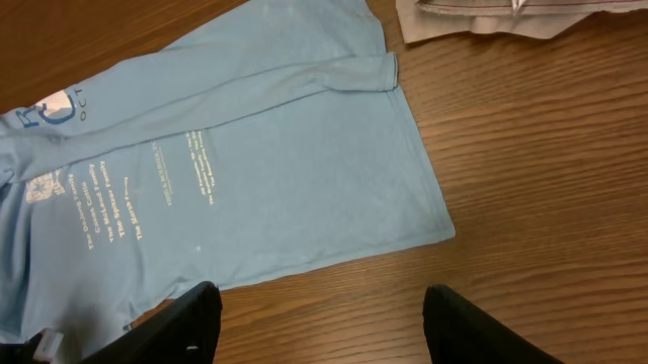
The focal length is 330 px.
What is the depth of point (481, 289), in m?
0.327
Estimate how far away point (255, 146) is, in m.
0.394
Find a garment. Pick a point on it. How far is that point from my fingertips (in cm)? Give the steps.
Where the fingertips would meet: pixel (320, 300), depth ≈ 9.5 cm
Garment: pixel (165, 206), depth ≈ 42.9 cm
Ahead = object depth - fingertip depth = 42.9 - 9.5 = 33.4 cm
Right of the fingertips ≈ -20.4 cm
Down from the fingertips ≈ 0.0 cm
Total distance = √(ahead² + right² + down²) = √(33.4² + (-20.4)² + 0.0²) = 39.1 cm
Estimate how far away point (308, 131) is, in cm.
37.6
